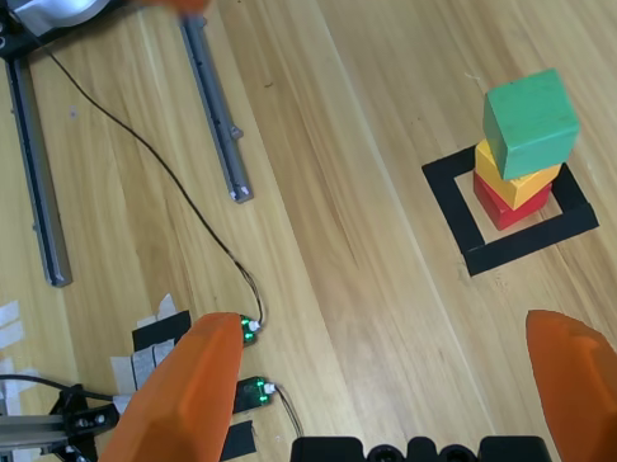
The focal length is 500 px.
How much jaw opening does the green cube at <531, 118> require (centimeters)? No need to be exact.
5 cm
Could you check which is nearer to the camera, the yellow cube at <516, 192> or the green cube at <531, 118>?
the green cube
